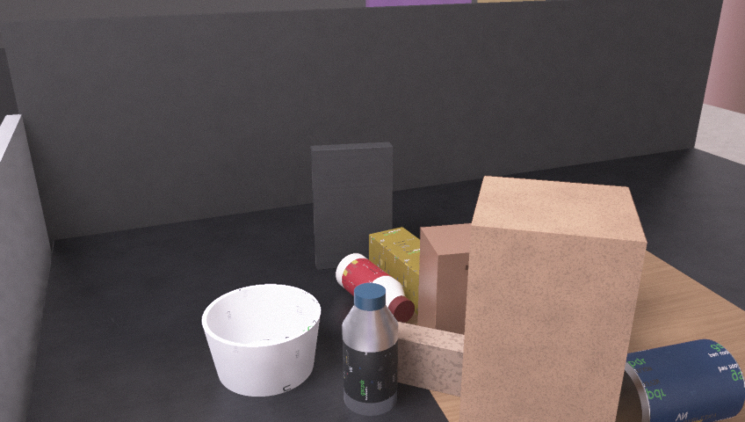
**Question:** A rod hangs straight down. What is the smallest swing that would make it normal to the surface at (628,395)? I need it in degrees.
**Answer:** 90

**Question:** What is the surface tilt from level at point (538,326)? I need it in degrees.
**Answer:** 90

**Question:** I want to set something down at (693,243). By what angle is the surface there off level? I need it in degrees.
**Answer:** 0

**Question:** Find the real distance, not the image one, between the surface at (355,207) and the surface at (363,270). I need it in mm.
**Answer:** 109

